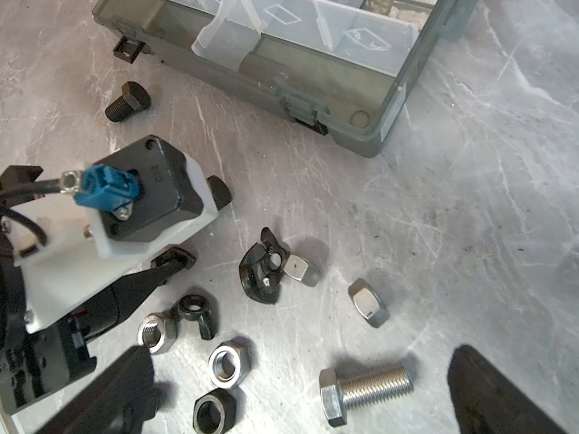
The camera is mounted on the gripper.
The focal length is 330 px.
From the camera's view, would pushing the black hex nut near (214, 408) on its right side make it slide toward the silver bolt near (372, 387)?
Answer: no
After releasing the black hex nut near (214, 408), which way in the camera image should the wrist move to get to the silver bolt near (372, 387), right or left?
Answer: right
